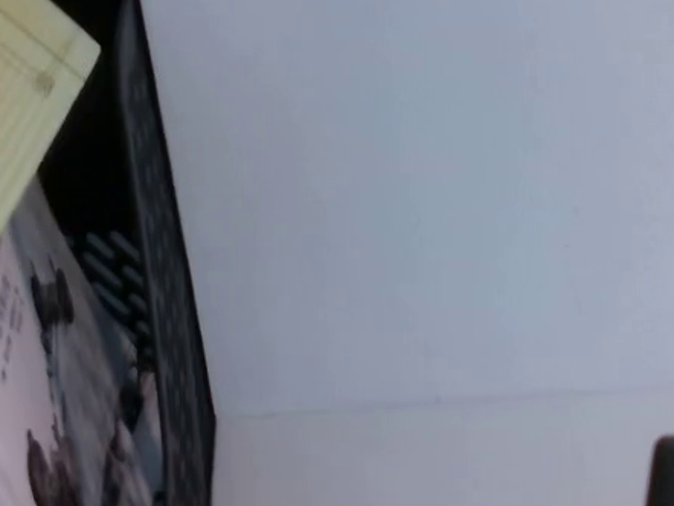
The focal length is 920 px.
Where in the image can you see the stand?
(160,328)

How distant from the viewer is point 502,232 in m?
0.487

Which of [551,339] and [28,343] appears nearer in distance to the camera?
[28,343]

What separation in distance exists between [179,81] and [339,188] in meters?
0.095

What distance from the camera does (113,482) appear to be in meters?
0.430

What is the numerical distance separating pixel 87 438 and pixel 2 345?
8.6 centimetres

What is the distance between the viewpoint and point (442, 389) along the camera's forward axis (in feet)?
1.828

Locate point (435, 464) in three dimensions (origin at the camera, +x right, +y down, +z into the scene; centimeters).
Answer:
(5.6, 12.0, 52.6)

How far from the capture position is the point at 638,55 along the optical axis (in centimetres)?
42.6

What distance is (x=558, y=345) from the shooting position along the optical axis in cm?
54.1

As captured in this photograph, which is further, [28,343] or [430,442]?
[430,442]

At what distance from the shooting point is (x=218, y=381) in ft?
1.778

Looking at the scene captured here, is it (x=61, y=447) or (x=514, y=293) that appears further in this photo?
(x=514, y=293)

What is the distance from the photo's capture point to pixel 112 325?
48.0 cm

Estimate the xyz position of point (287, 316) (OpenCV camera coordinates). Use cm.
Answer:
(-2.8, 3.5, 51.4)

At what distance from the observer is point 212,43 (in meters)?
0.411

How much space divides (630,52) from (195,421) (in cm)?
27.4

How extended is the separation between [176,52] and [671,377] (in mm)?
353
